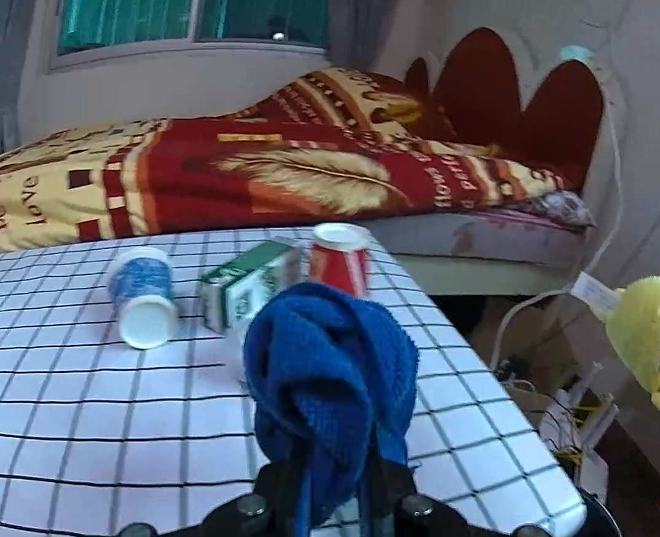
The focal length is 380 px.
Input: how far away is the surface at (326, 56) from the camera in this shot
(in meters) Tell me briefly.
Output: The surface at (326, 56) is at a depth of 1.905 meters.
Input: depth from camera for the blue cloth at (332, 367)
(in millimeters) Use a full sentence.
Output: Relative to the camera, the blue cloth at (332, 367) sits at a depth of 87 millimeters.
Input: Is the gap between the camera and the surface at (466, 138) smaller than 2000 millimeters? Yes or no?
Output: yes
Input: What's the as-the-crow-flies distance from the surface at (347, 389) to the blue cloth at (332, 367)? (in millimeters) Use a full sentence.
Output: Taking depth into account, the surface at (347, 389) and the blue cloth at (332, 367) are 6 millimeters apart.
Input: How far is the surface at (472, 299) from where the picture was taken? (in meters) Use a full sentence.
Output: Relative to the camera, the surface at (472, 299) sits at a depth of 1.039 meters.
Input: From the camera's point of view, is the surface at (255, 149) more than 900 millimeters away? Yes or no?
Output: no
